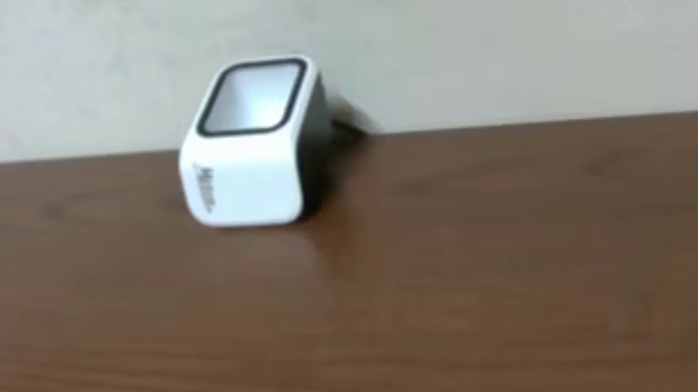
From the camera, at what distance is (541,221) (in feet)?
1.52

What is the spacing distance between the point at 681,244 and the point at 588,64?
210 mm

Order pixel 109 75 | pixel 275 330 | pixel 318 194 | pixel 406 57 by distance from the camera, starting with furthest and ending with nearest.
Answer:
pixel 109 75 → pixel 406 57 → pixel 318 194 → pixel 275 330

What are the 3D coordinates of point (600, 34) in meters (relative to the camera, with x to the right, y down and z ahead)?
(0.198, -0.127, 0.557)

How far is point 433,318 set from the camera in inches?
15.72

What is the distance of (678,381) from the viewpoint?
0.31 meters

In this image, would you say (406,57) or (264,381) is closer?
(264,381)

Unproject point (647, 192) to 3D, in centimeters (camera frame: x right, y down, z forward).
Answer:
(20.1, -0.3, 46.9)

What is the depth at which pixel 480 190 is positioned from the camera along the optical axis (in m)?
0.52

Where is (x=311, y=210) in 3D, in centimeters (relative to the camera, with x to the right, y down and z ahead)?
(-2.5, 1.1, 54.9)

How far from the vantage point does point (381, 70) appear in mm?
624

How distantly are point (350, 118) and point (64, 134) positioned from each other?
0.935ft

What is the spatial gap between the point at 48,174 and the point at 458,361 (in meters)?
0.50

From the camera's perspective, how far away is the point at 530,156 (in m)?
0.55

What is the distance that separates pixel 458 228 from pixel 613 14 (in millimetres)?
219

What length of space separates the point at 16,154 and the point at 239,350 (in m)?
0.46

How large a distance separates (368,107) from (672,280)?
1.085 ft

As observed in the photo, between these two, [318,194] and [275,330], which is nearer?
[275,330]

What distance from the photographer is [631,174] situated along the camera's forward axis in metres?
0.49

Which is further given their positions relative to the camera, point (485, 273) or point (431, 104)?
point (431, 104)

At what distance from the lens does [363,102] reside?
2.106 feet

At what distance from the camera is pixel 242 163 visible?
1.706 feet

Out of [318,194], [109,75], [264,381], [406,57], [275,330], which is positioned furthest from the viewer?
[109,75]
